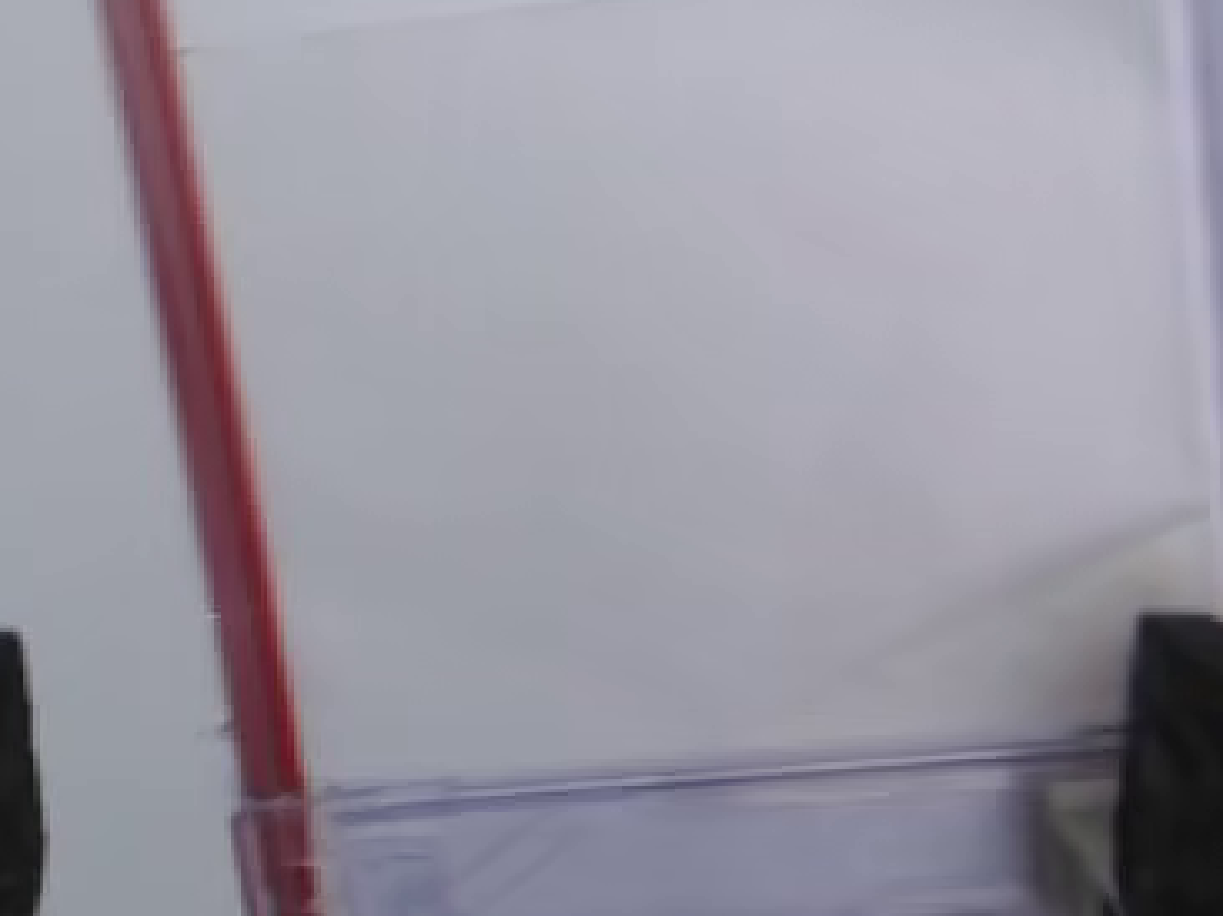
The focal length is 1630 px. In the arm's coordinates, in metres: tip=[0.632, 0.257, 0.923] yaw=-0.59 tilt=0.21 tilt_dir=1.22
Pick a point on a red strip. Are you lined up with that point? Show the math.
Red strip: pixel (208, 362)
Where the gripper would land: (616, 385)
Error right in the image ≈ -0.066 m
Error up in the image ≈ 0.004 m
Image right, in the arm's axes = (cos(yaw), sin(yaw)) = (cos(-0.59), sin(-0.59)) = (0.831, -0.556)
Image up, in the arm's axes = (-sin(yaw), cos(yaw)) = (0.556, 0.831)
Move = error right · image right + error up · image up = -0.066 · (0.831, -0.556) + 0.004 · (0.556, 0.831) = (-0.053, 0.040) m
Target = tip + move = (0.632, 0.257) + (-0.053, 0.040) = (0.579, 0.297) m
Length of the move = √((-0.053)² + 0.040²) = 0.066 m
Lined up (within 0.02 m)? 0.066 ≥ 0.02, so no
